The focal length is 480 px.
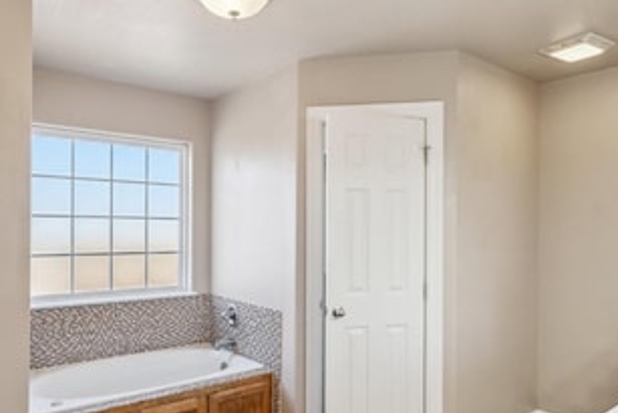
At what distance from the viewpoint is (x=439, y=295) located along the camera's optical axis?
2.78m

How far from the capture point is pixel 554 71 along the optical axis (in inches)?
127

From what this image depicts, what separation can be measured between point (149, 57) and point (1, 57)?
3.95ft

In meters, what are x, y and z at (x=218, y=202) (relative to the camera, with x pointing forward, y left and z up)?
(3.65, 0.72, 0.02)

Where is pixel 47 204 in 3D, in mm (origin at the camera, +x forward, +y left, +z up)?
(3142, 1801, 3)

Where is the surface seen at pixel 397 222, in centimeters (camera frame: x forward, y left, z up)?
(282, -50, -11)

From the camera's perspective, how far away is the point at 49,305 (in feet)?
9.75

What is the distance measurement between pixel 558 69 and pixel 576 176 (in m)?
0.69

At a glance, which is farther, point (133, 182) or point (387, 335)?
point (133, 182)

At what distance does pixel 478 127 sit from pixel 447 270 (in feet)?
2.83

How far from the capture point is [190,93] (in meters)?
3.60

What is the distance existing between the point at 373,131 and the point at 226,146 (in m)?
1.27

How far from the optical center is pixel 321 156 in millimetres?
2808

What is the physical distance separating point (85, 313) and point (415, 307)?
2137mm

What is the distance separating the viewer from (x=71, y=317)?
9.86 ft

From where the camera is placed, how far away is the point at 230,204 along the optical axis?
138 inches

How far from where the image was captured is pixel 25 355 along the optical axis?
1.80 m

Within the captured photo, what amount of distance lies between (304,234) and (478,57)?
1.45 m

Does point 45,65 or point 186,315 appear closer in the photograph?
point 45,65

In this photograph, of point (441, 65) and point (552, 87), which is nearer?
point (441, 65)

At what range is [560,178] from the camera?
10.9 ft
